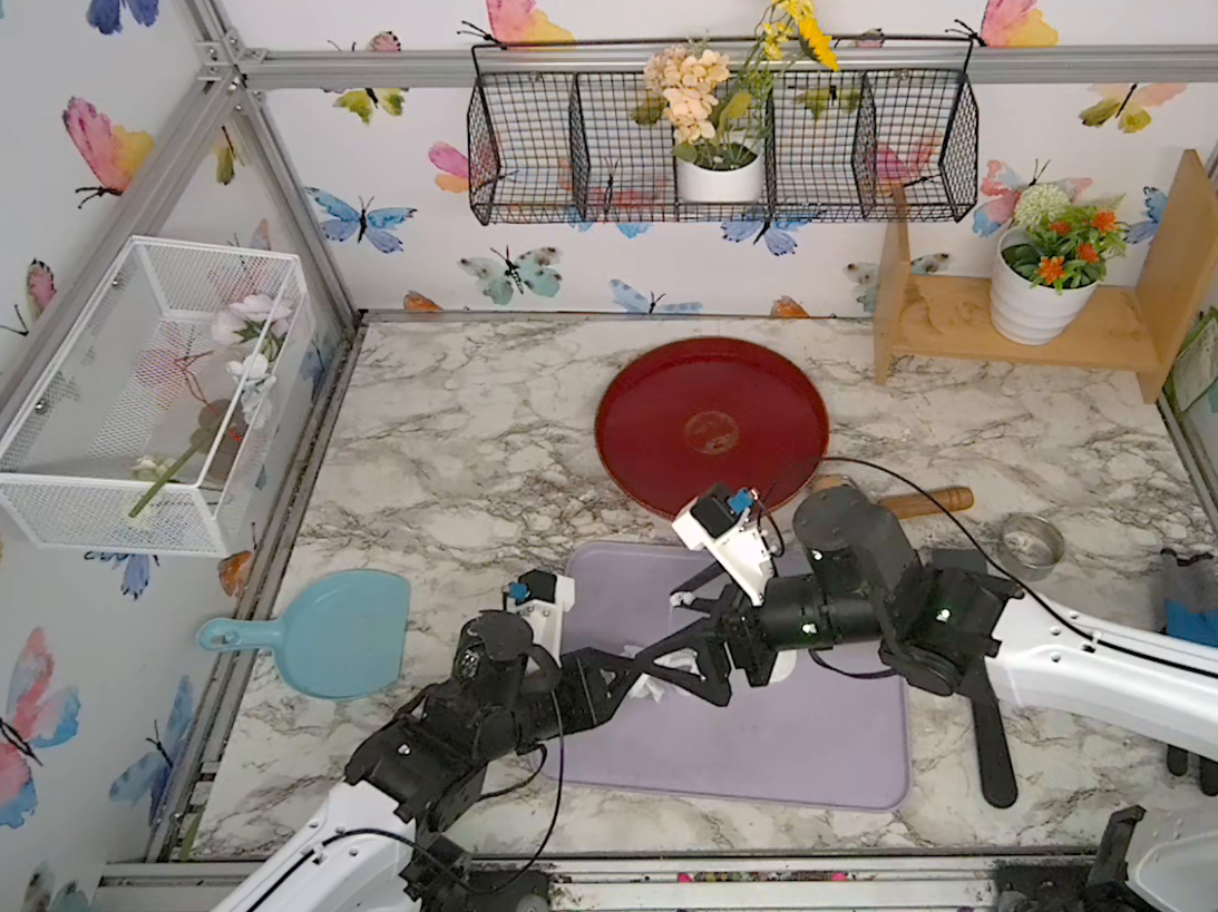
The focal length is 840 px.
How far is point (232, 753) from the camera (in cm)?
85.1
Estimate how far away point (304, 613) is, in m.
0.935
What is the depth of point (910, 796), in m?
0.819
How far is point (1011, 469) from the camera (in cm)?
106.9
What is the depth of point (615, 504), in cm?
103.3
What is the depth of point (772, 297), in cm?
124.9
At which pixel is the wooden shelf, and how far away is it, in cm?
(949, 321), 113.0 cm
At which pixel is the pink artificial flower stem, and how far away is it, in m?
(253, 379), 0.720 m
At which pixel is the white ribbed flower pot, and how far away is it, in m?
(1024, 313), 1.059 m
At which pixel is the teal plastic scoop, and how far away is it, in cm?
(339, 633), 92.6 cm
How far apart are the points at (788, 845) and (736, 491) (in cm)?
38.8
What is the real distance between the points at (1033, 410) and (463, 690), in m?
0.822
